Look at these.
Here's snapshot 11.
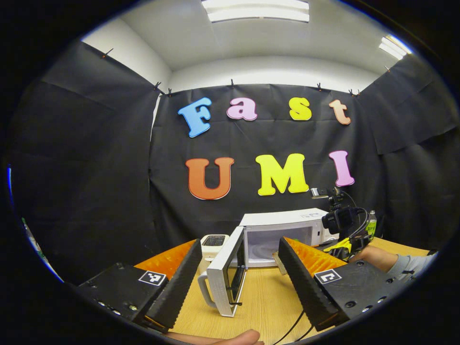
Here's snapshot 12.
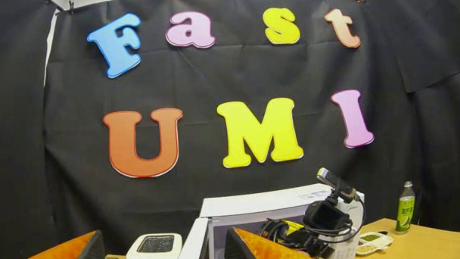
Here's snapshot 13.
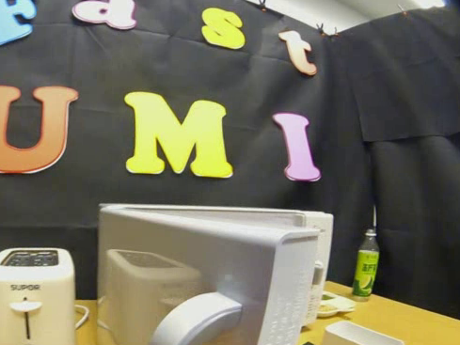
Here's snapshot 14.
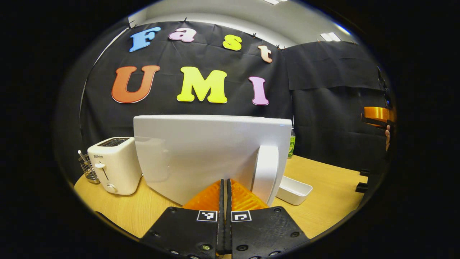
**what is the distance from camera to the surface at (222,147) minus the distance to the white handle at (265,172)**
0.033 m.

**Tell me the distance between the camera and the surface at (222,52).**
0.698 m.

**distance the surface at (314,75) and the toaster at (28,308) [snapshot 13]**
1.351 m.

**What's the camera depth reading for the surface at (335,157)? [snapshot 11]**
0.855 m.

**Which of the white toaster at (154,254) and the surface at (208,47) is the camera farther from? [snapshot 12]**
The surface at (208,47).

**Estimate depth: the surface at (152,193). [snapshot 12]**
0.802 m.

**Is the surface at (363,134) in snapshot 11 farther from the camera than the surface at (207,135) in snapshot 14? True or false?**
True.

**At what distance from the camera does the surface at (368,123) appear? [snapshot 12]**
0.977 m.

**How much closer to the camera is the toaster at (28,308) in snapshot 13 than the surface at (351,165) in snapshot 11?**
0.598 m.

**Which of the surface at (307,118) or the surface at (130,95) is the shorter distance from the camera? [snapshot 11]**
The surface at (130,95).

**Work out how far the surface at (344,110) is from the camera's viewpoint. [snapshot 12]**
0.977 m.

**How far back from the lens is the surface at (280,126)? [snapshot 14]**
0.127 m.

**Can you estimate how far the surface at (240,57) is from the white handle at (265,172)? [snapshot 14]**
1.001 m.

